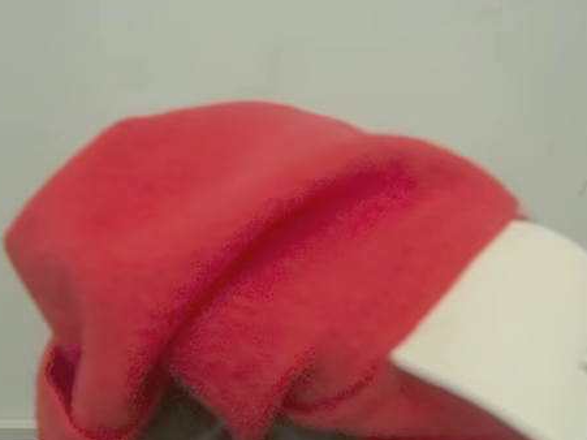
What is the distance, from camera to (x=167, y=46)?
0.532 m

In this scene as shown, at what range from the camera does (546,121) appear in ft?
1.746

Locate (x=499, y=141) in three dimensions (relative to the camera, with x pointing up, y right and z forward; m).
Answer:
(0.065, 0.171, 0.542)

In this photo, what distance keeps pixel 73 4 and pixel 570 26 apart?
394 mm

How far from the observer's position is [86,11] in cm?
52.6

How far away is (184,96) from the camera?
550 mm

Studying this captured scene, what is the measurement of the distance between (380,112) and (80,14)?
261 millimetres

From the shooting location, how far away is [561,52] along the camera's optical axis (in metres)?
0.508

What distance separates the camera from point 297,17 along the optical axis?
515 millimetres

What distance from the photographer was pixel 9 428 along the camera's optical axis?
0.738m

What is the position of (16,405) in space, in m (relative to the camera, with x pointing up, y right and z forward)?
(-0.218, -0.325, 0.728)

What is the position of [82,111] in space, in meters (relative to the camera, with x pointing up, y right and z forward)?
(0.095, -0.186, 0.563)

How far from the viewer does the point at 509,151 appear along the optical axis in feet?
1.789

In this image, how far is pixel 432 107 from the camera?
536 millimetres
